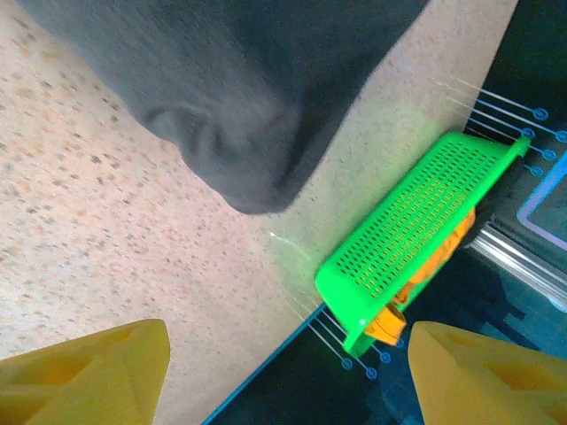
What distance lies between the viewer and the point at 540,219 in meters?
0.572

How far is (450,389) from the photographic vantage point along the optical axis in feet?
0.234

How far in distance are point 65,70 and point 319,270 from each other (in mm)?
378

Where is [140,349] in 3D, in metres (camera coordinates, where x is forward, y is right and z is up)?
(0.078, -0.033, -0.031)

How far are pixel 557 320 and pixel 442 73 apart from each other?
1.673 feet

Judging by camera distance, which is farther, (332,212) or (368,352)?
(368,352)

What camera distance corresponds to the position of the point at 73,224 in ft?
0.551

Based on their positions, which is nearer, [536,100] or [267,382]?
[536,100]

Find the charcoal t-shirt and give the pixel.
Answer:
(248, 88)

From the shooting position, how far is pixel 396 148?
407 mm

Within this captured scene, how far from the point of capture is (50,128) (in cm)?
13.6

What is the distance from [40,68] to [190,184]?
0.322 ft

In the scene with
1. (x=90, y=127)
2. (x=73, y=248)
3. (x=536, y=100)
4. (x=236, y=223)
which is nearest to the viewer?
(x=90, y=127)

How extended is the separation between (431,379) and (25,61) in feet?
0.519

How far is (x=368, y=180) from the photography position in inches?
15.93

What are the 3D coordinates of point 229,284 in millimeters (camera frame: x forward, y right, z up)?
(317, -50, -67)

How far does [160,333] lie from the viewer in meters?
0.089

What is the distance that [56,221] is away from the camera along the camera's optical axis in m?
0.161
